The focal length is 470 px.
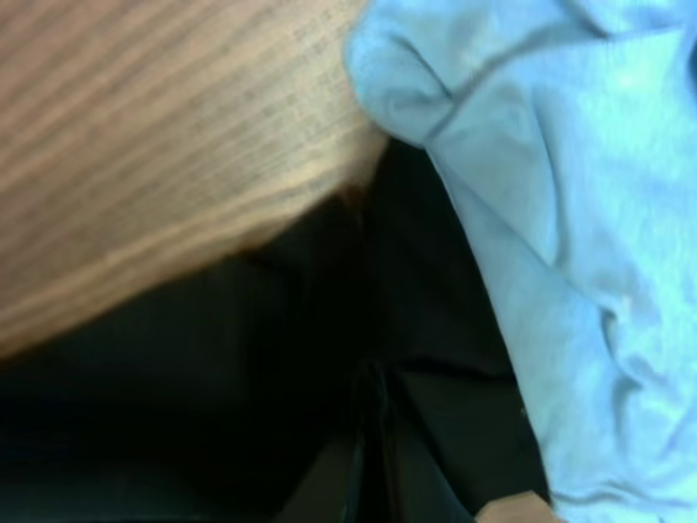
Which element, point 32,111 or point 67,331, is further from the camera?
point 67,331

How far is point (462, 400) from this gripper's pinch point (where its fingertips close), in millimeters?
119

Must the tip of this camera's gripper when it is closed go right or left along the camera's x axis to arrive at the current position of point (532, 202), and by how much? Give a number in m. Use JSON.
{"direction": "right", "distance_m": 0.061}

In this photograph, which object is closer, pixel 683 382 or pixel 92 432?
pixel 683 382

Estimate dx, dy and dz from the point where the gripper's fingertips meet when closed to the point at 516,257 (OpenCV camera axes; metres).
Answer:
(0.061, -0.036, 0.085)

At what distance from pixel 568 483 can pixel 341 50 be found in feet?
0.670

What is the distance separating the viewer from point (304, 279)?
0.199m

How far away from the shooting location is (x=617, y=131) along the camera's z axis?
15.6 centimetres

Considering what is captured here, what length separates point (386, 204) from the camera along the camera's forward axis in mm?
179

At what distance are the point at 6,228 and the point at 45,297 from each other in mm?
33

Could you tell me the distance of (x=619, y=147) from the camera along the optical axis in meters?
0.158

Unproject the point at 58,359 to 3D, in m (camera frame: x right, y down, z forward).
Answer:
(-0.134, 0.045, 0.224)

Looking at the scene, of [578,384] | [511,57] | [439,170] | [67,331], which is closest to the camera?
[511,57]

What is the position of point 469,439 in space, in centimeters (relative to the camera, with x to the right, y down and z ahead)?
(5.5, 8.0, 20.9)

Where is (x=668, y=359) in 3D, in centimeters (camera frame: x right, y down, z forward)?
(13.1, 4.0, 18.4)

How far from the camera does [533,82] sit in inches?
5.97

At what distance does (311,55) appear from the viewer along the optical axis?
0.562ft

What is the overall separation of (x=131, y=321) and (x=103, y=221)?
45 mm

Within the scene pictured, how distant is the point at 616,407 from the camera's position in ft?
0.630

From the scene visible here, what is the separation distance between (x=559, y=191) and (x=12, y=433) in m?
0.266

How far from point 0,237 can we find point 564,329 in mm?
239

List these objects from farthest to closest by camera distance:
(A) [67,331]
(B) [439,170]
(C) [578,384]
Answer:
(A) [67,331], (C) [578,384], (B) [439,170]

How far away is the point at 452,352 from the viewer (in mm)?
196

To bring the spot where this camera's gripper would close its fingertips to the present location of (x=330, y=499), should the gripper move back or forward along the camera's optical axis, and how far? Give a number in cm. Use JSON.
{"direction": "back", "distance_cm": 3.5}

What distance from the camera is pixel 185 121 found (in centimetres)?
18.3

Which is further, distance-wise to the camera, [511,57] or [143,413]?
[143,413]
